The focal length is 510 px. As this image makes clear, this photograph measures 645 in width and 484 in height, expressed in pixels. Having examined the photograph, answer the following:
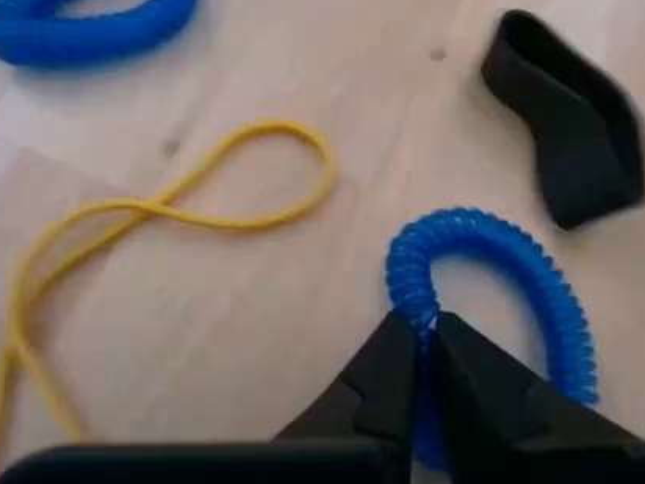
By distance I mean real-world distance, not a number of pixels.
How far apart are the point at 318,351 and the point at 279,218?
1.22 inches

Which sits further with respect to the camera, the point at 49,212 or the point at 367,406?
the point at 49,212

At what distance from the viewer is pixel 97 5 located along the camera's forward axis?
14.3cm

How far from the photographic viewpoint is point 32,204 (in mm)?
120

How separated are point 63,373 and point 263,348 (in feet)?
0.13

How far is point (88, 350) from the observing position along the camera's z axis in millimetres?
108

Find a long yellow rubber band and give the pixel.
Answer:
(113,234)

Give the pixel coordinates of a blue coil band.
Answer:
(497, 309)

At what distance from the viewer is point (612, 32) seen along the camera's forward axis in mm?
141

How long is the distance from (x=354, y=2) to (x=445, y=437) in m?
0.12

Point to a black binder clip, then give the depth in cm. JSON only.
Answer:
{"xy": [567, 119], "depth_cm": 11.3}

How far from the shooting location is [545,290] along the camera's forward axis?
0.11 metres

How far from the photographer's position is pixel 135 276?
0.374 ft

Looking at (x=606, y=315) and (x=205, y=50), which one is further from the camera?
(x=205, y=50)

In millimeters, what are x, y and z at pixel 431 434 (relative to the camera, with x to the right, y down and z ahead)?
(21, 37, 95)

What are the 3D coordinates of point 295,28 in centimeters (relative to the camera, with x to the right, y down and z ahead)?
(-0.7, -5.7, 14.0)

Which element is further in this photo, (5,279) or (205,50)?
(205,50)

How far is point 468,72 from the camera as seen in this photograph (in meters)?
0.14

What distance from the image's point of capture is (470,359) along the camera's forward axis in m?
0.08
